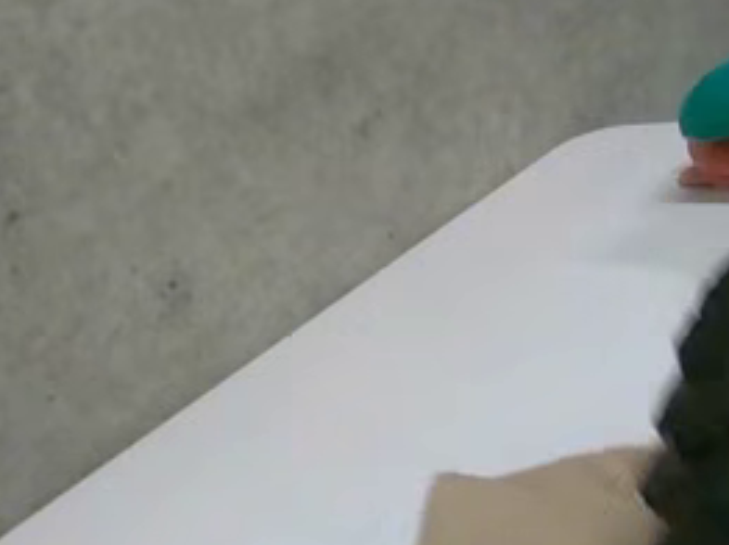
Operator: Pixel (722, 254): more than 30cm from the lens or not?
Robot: Yes
